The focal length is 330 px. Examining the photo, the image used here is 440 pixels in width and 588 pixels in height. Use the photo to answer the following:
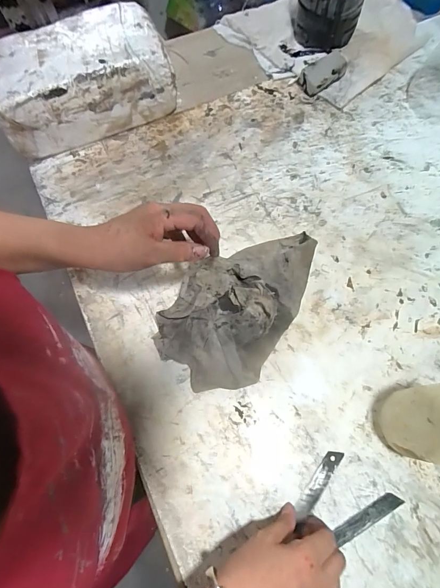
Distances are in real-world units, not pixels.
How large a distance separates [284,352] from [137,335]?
187 mm

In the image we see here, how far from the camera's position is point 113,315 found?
438 millimetres

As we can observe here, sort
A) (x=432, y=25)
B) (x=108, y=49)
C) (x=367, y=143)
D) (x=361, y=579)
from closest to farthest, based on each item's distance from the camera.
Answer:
(x=361, y=579), (x=108, y=49), (x=367, y=143), (x=432, y=25)

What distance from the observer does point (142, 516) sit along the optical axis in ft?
1.436

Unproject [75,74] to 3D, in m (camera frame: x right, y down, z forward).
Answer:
(-0.189, -0.286, 0.463)

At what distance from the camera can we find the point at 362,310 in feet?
1.411

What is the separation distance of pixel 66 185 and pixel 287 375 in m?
0.425

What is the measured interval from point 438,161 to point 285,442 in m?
0.472

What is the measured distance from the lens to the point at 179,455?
1.225ft

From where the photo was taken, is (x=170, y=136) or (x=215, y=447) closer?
(x=215, y=447)

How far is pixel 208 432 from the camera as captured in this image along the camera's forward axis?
0.381 m

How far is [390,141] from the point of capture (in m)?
0.526

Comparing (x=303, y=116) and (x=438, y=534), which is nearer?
(x=438, y=534)

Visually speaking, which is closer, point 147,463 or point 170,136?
point 147,463

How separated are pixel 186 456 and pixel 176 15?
1.531 meters

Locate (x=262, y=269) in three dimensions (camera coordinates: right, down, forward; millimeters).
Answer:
(55, -30, 424)

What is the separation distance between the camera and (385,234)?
0.471 m

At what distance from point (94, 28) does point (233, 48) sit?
25.8 cm

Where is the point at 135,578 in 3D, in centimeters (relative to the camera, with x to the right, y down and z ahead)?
(-27.2, 91.3, 103.1)

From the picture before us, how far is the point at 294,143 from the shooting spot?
533 millimetres

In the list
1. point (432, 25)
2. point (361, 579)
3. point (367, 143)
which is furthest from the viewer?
point (432, 25)

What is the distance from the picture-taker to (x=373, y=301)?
0.435 m

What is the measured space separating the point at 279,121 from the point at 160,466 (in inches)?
20.89
